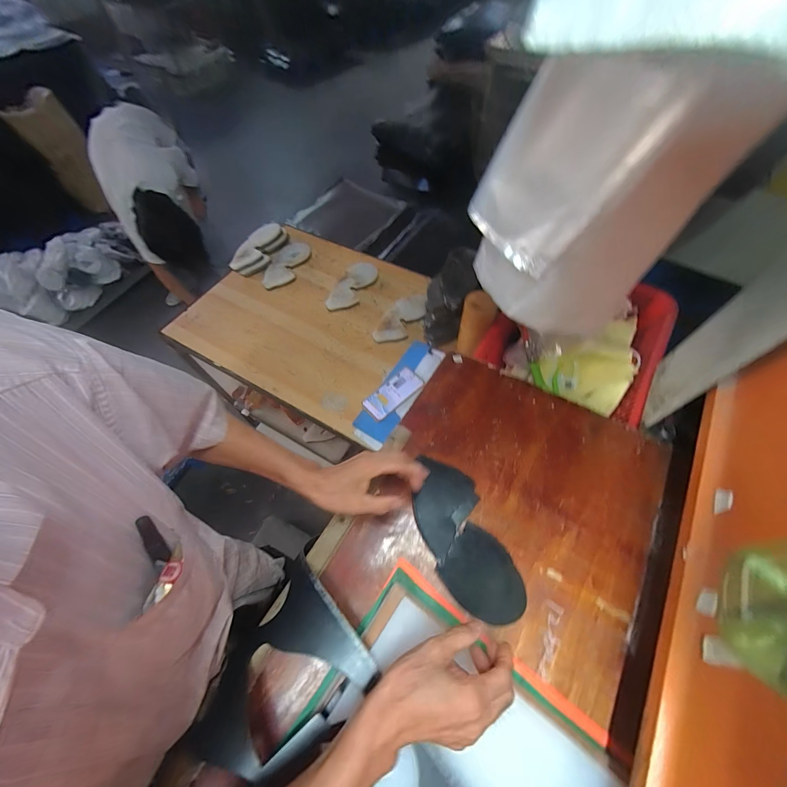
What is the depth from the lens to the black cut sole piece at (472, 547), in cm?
50.3
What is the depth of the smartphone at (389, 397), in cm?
86.7
